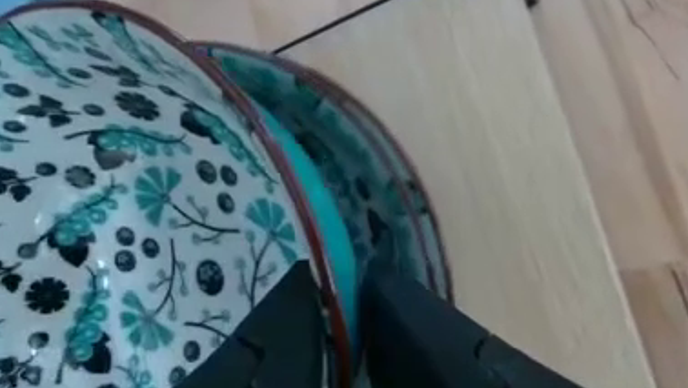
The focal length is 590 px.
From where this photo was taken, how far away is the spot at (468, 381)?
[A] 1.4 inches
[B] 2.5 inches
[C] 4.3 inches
[B]
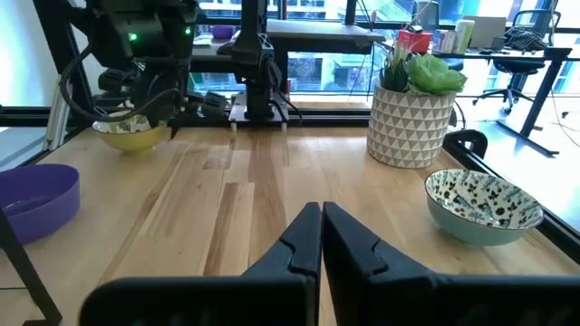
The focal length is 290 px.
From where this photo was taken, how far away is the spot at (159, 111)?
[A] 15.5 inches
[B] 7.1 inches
[A]
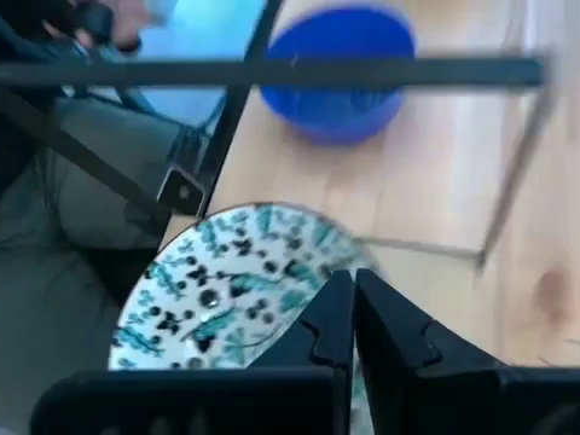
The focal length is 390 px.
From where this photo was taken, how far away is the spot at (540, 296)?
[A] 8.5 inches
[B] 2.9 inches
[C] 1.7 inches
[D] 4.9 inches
[A]
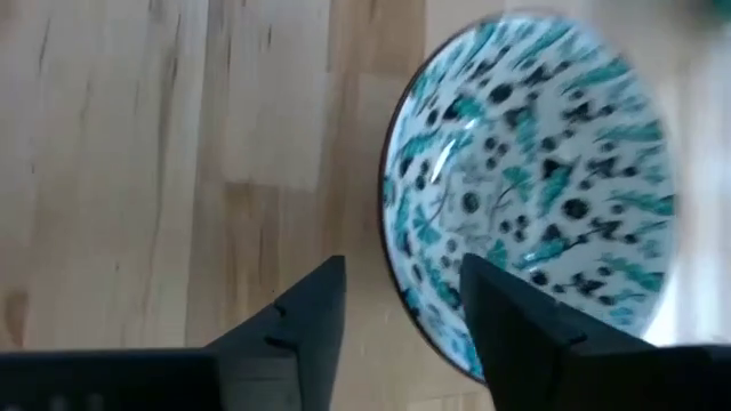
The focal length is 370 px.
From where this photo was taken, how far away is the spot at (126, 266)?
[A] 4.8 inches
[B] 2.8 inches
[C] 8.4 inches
[A]
